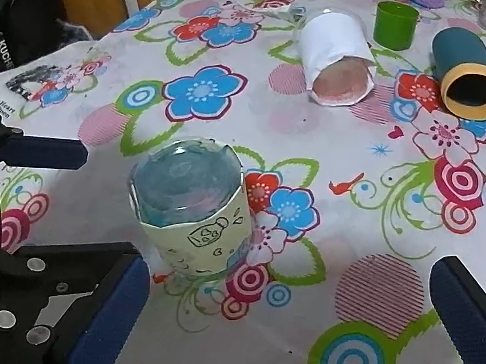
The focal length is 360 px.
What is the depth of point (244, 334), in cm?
19.6
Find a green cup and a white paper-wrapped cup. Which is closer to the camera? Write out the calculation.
Green cup: at (396, 20), depth ≈ 38.1 cm
White paper-wrapped cup: at (335, 52), depth ≈ 29.1 cm
Comparison: 29.1 < 38.1
Answer: white paper-wrapped cup
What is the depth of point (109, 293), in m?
0.084
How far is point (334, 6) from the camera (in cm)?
49.3
